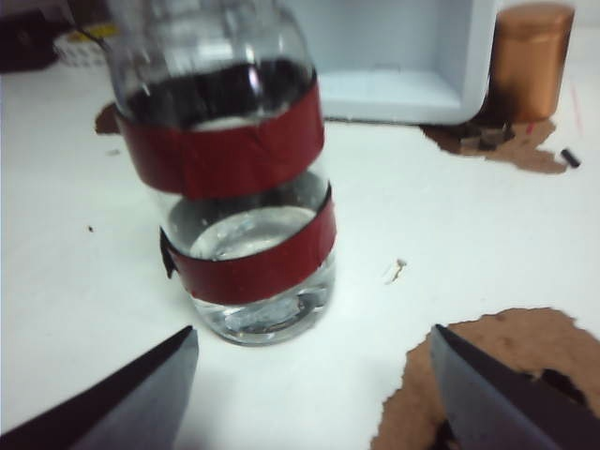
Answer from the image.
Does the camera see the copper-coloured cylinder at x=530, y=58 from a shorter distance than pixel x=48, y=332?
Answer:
no
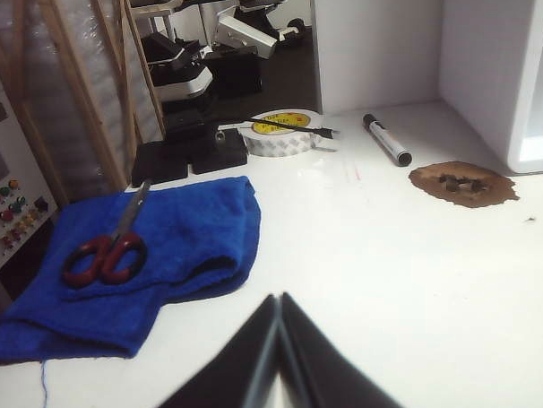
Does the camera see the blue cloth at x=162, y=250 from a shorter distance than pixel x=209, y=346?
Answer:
no
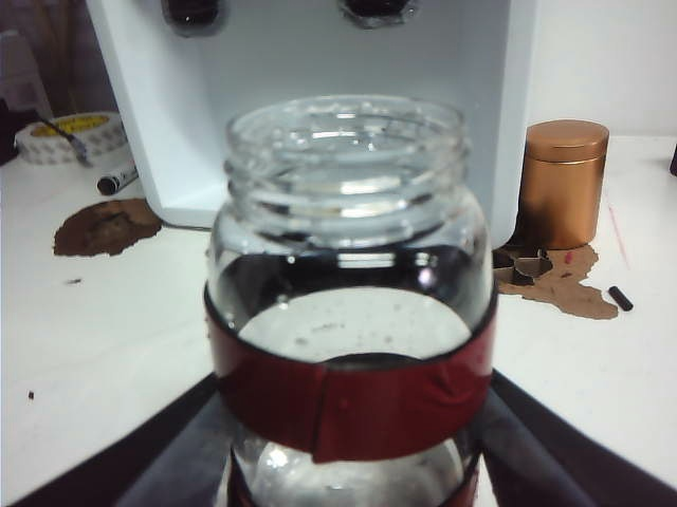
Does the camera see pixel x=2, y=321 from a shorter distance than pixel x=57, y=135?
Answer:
yes
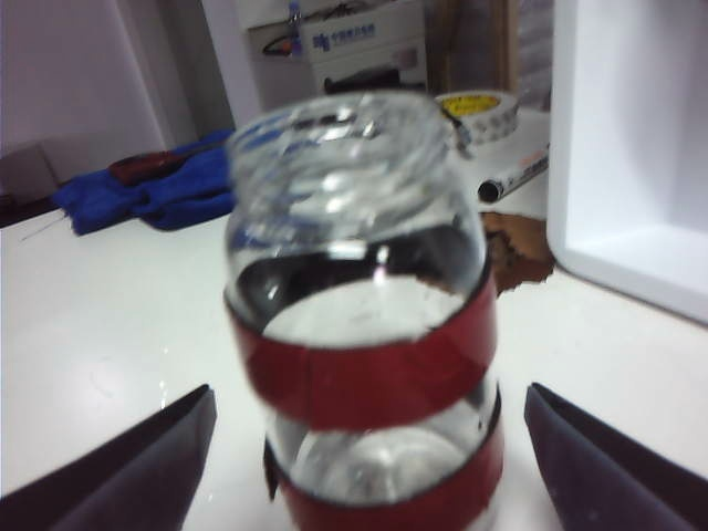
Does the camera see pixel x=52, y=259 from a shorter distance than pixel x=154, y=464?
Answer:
no
